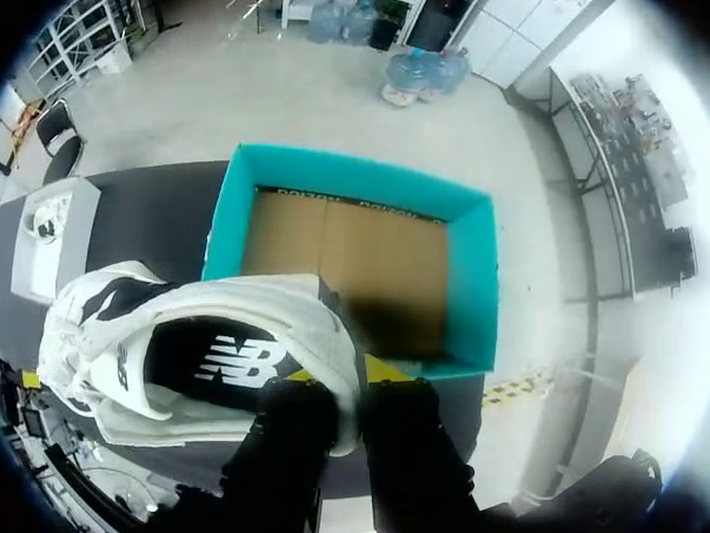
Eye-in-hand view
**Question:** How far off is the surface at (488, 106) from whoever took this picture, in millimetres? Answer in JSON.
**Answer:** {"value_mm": 1793}

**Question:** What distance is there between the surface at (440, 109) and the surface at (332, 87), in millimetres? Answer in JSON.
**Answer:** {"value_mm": 869}

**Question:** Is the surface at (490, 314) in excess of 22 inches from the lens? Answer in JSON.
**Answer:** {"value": false}

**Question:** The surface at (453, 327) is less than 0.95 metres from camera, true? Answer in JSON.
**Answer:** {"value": true}

